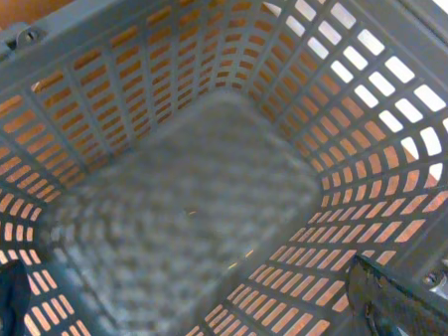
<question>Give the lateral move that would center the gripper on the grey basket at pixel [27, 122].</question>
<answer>It's 13.8 cm to the left.</answer>
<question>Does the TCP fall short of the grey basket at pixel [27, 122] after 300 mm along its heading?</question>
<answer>no</answer>
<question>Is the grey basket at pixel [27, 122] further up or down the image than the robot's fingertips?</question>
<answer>In the image, the grey basket at pixel [27, 122] appears further up.</answer>
